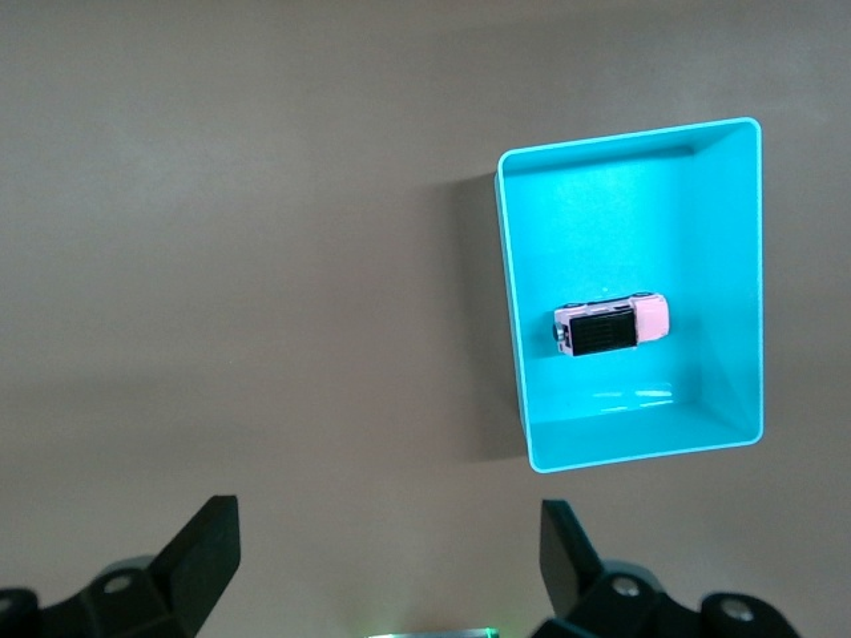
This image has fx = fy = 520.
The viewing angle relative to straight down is 11°.
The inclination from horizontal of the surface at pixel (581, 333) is 2°.
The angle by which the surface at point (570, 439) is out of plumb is 1°.
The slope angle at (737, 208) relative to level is 88°.
